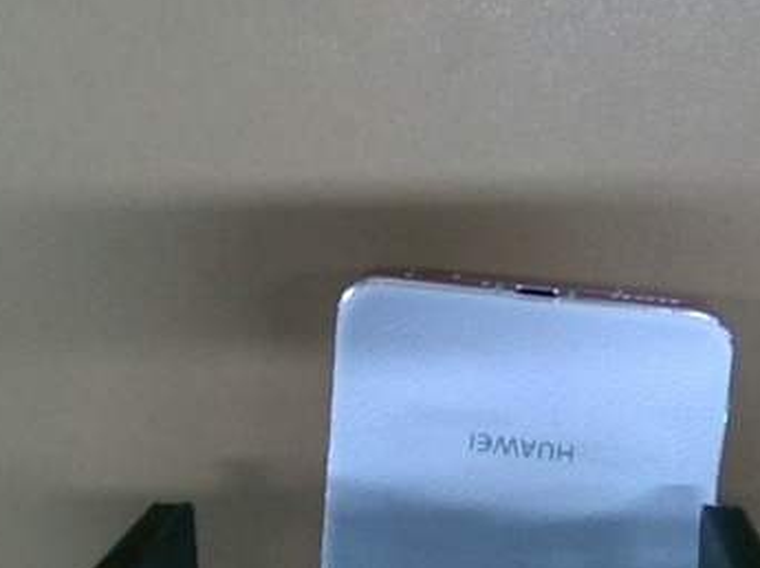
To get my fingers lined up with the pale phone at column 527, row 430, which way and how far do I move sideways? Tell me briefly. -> 1.5 cm right, approximately.
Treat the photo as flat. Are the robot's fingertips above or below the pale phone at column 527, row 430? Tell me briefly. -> In the photo, the robot's fingertips are below the pale phone at column 527, row 430.
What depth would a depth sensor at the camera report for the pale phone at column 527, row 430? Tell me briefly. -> Estimated at 15.8 cm.
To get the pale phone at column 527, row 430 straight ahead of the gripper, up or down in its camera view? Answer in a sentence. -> Move up in the image.
